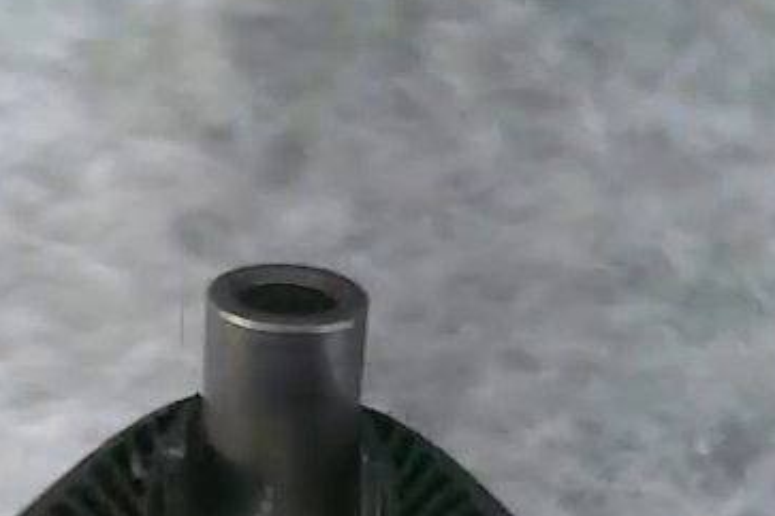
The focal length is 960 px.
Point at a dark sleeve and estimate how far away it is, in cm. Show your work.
Position in the image: (282, 384)
Edge pixels: (204, 422), (360, 432)
Size in pixels = sqrt((360 - 204)**2 + (432 - 422)**2) = 156 px
True size ~ 1.8 cm
Distance = focal length * true size / size in pixels = 960 * 1.8 / 156 = 11.1 cm
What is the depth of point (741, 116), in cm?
12.4
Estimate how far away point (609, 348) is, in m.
0.135
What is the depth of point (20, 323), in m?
0.136
